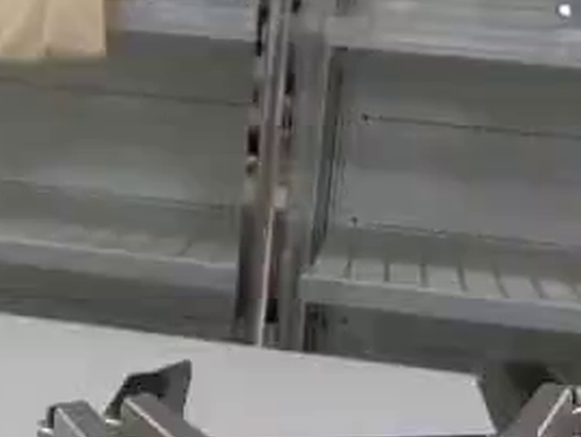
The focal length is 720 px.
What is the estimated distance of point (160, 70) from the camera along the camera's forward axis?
1418mm

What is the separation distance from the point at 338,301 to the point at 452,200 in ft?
1.45

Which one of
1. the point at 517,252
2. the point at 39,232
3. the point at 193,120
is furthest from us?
the point at 193,120

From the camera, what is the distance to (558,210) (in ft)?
4.39

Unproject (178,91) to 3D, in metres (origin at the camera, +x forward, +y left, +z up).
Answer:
(1.419, 0.218, 0.247)

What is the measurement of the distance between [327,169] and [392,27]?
0.41 meters

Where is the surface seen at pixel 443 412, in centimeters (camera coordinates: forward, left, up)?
(50.2, -10.9, -13.7)

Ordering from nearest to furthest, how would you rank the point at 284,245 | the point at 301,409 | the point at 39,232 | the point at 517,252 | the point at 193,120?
1. the point at 301,409
2. the point at 284,245
3. the point at 39,232
4. the point at 517,252
5. the point at 193,120

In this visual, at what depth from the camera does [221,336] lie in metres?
1.43

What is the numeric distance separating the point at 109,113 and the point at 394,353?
0.74m

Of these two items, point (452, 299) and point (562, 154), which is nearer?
point (452, 299)

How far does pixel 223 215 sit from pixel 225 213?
0.82 inches

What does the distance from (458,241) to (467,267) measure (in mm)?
167

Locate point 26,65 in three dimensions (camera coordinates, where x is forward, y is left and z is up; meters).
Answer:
(1.458, 0.526, 0.304)

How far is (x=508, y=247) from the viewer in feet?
4.32

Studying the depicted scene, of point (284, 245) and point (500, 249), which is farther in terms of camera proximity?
point (500, 249)

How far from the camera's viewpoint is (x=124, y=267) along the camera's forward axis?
1.09 meters

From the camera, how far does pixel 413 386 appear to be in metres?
0.54

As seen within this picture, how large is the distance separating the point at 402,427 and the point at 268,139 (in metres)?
0.51

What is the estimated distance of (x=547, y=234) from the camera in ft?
4.42

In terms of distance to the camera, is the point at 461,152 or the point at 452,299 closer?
the point at 452,299

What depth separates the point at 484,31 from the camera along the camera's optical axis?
974 millimetres

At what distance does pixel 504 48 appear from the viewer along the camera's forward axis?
37.88 inches
